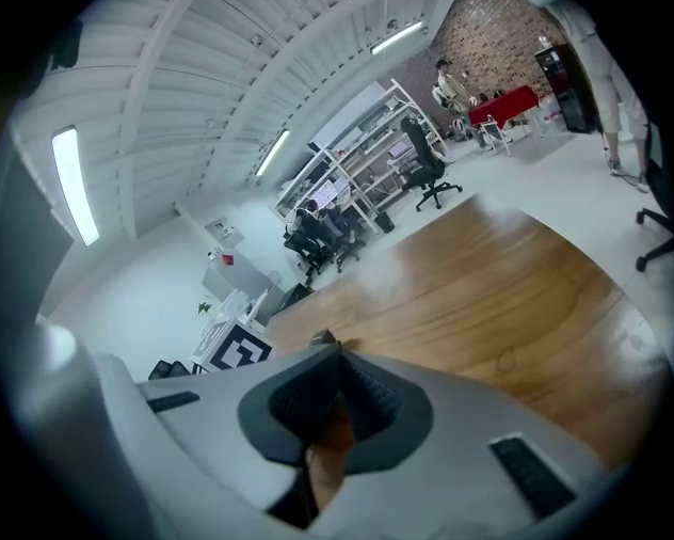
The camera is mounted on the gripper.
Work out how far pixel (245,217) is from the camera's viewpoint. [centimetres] 275.9 centimetres
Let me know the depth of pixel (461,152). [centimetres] 215.1 centimetres
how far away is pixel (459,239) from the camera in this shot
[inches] 9.6 inches
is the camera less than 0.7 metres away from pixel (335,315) Yes
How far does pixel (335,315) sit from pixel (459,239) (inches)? 12.0 inches
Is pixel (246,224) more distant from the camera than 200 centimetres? Yes
